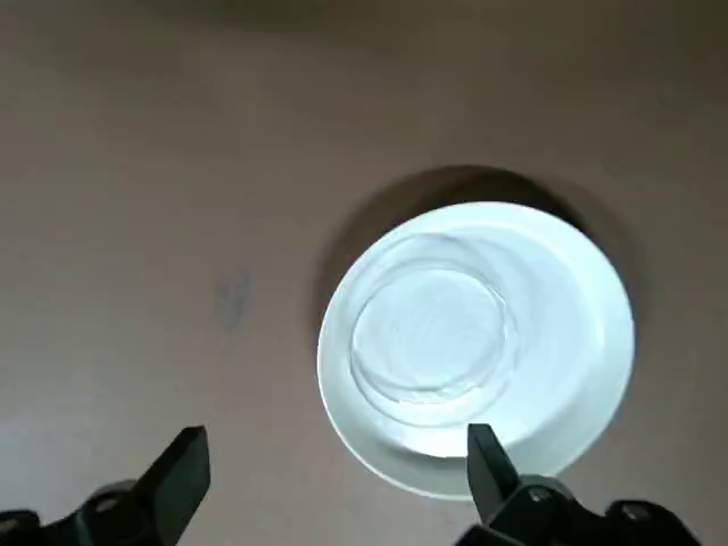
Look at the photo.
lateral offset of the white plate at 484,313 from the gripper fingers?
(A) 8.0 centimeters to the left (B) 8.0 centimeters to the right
B
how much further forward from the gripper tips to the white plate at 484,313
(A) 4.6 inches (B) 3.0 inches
A
